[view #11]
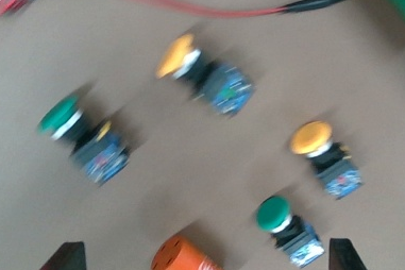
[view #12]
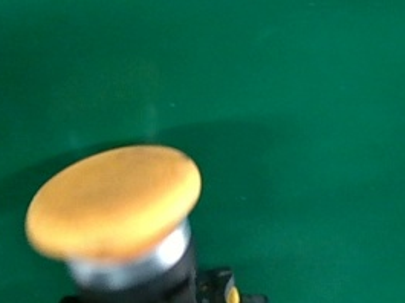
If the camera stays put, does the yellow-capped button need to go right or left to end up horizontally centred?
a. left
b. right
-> b. right
